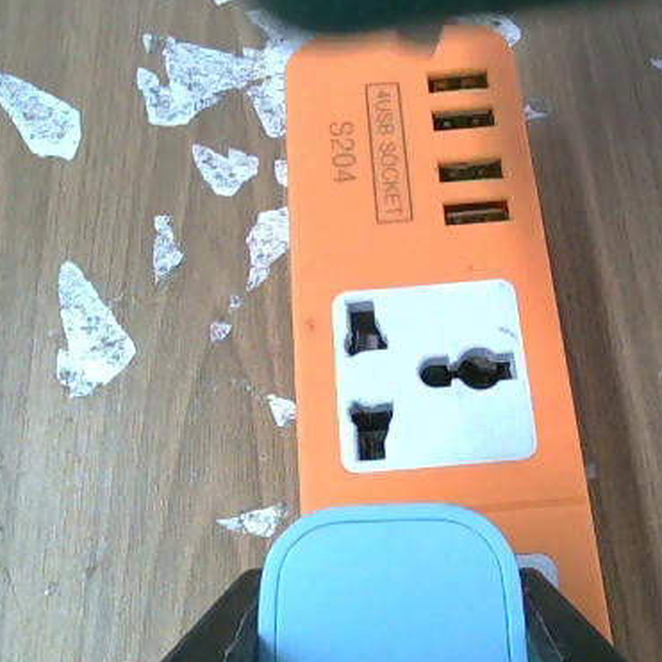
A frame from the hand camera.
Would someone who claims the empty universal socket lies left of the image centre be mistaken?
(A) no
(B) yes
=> (B)
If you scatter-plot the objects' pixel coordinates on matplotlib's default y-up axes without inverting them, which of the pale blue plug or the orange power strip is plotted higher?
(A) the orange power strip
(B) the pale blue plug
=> (B)
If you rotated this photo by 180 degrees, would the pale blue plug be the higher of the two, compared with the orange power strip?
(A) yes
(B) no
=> (A)
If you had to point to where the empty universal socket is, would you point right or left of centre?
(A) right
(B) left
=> (A)
